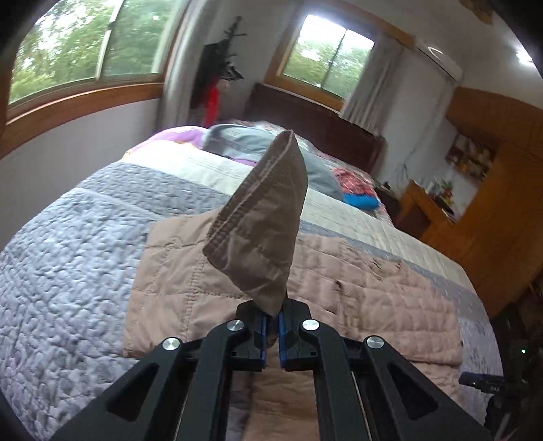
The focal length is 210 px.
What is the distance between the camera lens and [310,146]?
7.226 ft

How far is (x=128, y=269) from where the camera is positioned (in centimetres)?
23.3

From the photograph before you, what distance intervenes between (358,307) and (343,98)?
8.711 ft

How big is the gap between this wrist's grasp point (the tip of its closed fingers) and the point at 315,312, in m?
0.166

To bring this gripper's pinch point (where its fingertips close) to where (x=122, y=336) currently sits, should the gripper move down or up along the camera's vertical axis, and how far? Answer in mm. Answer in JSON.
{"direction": "down", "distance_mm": 84}

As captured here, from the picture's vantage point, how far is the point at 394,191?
8.615 feet

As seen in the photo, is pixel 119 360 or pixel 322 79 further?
pixel 322 79

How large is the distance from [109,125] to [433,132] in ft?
11.861

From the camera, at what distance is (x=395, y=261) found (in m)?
0.457

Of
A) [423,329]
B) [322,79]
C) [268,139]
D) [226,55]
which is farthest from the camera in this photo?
[322,79]

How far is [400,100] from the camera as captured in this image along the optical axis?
6.325 feet

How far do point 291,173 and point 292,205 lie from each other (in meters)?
0.014

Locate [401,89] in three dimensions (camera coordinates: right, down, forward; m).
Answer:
(1.693, -1.828, 1.831)

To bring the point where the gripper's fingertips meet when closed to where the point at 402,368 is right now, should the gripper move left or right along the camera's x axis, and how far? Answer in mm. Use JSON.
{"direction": "right", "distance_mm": 44}

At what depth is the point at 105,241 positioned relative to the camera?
245 millimetres

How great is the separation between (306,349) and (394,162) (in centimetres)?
307.5

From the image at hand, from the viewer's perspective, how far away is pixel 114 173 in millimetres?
366

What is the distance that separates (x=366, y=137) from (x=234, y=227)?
2734mm

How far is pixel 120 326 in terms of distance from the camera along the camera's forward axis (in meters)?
0.175

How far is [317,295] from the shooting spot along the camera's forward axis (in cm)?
29.1

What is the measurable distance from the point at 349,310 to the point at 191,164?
1.636 feet

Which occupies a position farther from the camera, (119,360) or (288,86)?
(288,86)

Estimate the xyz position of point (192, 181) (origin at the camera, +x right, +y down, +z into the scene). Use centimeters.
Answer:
(-17.8, -11.0, 43.7)

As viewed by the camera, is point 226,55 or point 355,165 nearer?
point 226,55

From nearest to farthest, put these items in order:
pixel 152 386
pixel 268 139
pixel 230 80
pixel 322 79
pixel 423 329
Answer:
pixel 152 386, pixel 423 329, pixel 268 139, pixel 230 80, pixel 322 79

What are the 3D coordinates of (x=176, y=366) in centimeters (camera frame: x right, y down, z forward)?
(-3.2, 4.6, 5.4)

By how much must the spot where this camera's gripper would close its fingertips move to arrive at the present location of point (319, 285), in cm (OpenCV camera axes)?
(7.4, 4.9, 17.8)
